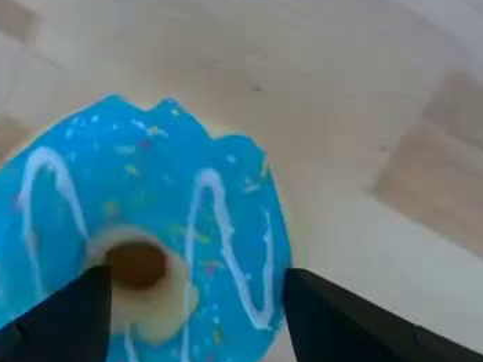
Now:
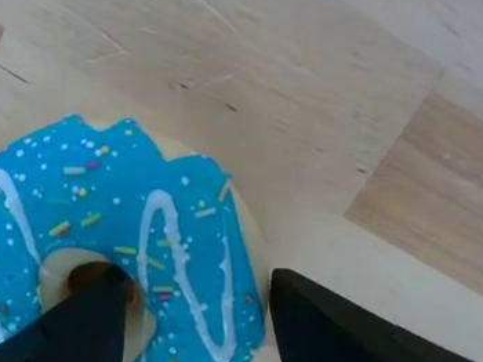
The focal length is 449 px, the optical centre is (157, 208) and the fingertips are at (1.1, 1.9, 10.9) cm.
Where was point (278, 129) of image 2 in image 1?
[305, 108]
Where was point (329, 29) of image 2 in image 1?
[354, 11]
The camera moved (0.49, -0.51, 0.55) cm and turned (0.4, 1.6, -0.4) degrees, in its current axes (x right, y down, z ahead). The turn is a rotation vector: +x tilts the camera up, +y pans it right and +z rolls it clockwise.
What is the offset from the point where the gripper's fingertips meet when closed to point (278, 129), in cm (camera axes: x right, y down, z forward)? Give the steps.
Match in image 1: (305, 108)
Lens distortion: small
Corrected for the turn = (305, 108) rotated by (-0.4, -1.6, 0.4) degrees = (292, 113)
Disparity in y = 113 - 129 = -16 px
Pixels from centre = 113 - 208 = -95 px
Depth = (focal length × move down - pixels from centre × move ahead) / disparity = (449 × (-0.51) - (-95) × 0.55) / (-16) = (-228.99 - (-52.25)) / (-16) = -176.74 / (-16) = 11.0 cm
Right of the camera = (x - centre x) × depth / focal length = (278 - 157) × 11.0 / 449 = 3.0 cm
Down from the camera = (y - centre y) × depth / focal length = (129 - 208) × 11.0 / 449 = -1.9 cm
Offset = (right, down, depth) - fingertips = (3.0, -1.9, 11.0) - (1.1, 1.9, 10.9) = (1.9, -3.8, 0.1) cm
Between the fingers? no
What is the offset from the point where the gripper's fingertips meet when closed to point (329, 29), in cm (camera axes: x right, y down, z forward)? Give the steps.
Match in image 1: (354, 11)
Lens distortion: small
Corrected for the turn = (354, 11) rotated by (-0.4, -1.6, 0.4) degrees = (340, 18)
Disparity in x = 340 - 329 = 11 px
Pixels from centre = 340 - 157 = 183 px
Depth = (focal length × move right - pixels from centre × move ahead) / disparity = (449 × 0.49 - 183 × 0.55) / 11 = (220.01 - 100.65) / 11 = 119.36 / 11 = 10.9 cm
Right of the camera = (x - centre x) × depth / focal length = (329 - 157) × 10.9 / 449 = 4.2 cm
Down from the camera = (y - centre y) × depth / focal length = (29 - 208) × 10.9 / 449 = -4.3 cm
Offset = (right, down, depth) - fingertips = (4.2, -4.3, 10.9) - (1.1, 1.9, 10.9) = (3.1, -6.2, 0.0) cm
Between the fingers? no
